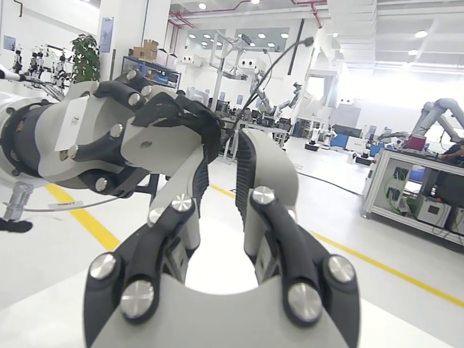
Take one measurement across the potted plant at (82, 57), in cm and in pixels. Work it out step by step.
True size ≈ 57.3 cm
Edges: (72, 58), (98, 56)
Size in pixels = sqrt((98 - 72)^2 + (58 - 56)^2) = 26 px
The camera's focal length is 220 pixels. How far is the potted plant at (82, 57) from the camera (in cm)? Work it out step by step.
Depth = focal length * true size / size in pixels = 220 * 57.3 / 26 = 484.8 cm
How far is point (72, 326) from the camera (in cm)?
30.6
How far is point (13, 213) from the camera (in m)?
0.166
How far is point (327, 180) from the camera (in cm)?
424.9
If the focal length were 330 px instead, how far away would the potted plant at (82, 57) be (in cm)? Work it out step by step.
Depth = focal length * true size / size in pixels = 330 * 57.3 / 26 = 727.3 cm
